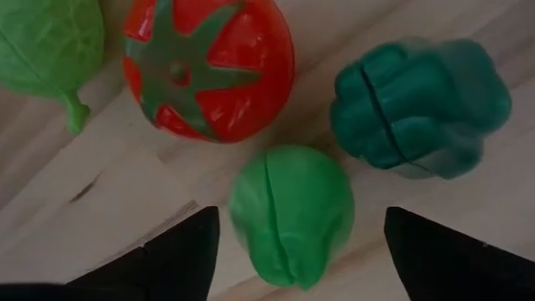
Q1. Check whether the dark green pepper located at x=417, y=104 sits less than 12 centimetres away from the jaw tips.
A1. yep

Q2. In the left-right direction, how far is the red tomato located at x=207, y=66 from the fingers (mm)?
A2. 28 to the left

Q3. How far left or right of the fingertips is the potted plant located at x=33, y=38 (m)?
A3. 0.084 to the left

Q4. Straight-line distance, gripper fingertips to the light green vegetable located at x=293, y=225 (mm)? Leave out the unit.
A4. 18

